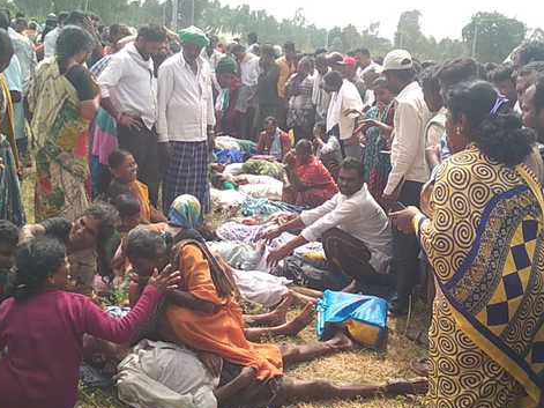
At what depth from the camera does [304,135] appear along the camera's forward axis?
11143 millimetres

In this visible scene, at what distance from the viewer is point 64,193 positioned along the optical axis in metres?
5.22

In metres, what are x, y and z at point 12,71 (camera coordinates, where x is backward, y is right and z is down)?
(-7.15, -2.66, -1.36)

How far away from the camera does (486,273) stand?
291 centimetres

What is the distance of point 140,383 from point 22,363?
830 millimetres

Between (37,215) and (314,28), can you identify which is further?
(314,28)

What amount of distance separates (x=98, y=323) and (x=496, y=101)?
197 cm

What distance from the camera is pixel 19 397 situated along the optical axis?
115 inches

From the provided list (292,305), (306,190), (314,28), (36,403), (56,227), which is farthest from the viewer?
(314,28)

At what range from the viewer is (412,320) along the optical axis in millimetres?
5148

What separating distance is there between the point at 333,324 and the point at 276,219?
2232 mm

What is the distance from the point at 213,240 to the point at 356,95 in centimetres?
301

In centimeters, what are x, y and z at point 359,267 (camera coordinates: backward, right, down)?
(-550, 69, 50)

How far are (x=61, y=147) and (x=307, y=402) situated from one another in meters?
2.63

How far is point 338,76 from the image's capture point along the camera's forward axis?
879 centimetres

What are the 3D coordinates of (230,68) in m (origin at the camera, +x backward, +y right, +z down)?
(-9.15, -0.55, -1.77)

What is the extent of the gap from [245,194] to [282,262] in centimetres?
244

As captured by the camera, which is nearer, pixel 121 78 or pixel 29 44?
pixel 121 78

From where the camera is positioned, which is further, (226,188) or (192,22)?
(192,22)

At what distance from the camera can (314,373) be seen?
4.27 m

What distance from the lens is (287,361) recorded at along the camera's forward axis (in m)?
4.29

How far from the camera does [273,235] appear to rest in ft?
19.4

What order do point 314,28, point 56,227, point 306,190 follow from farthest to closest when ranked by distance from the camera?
point 314,28, point 306,190, point 56,227
